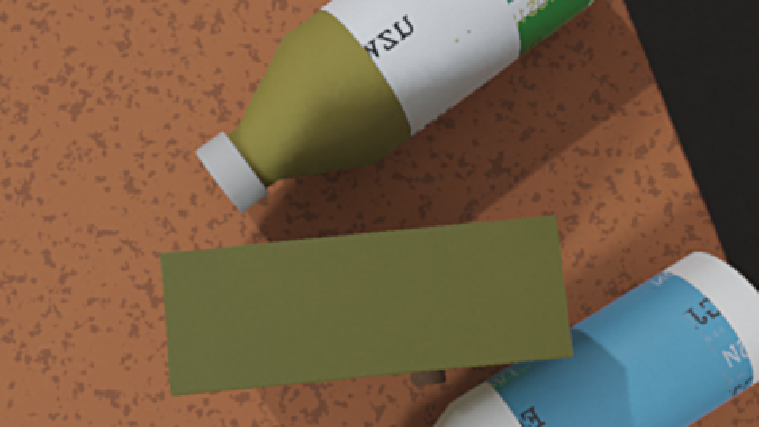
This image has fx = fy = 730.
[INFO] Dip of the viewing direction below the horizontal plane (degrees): 83
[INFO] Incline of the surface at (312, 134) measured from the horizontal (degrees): 38
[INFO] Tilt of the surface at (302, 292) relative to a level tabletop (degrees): 0
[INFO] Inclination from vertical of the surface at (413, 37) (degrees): 79
